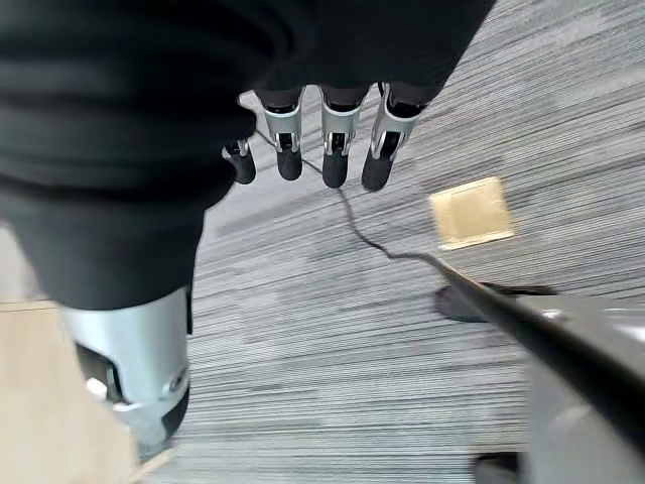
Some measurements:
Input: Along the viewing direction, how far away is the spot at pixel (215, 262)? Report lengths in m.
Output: Around 0.828 m.
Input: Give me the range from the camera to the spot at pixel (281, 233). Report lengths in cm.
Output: 73.8 cm from the camera.
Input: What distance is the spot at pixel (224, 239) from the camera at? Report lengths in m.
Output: 0.818 m, roughly.
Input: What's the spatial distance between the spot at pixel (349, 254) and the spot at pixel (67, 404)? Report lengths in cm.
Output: Around 61.7 cm.
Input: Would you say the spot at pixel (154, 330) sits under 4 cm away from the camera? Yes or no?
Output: No.
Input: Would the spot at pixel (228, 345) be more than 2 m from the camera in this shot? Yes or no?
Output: No.
